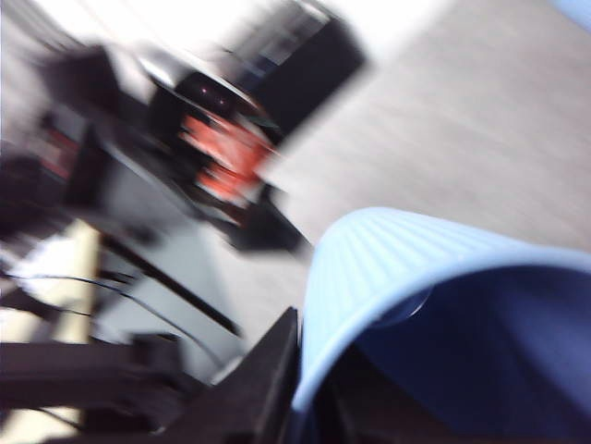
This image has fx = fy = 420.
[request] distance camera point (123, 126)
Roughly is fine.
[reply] ~246mm
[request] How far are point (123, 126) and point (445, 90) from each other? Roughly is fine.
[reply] ~563mm
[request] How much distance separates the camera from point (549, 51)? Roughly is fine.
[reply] ~585mm
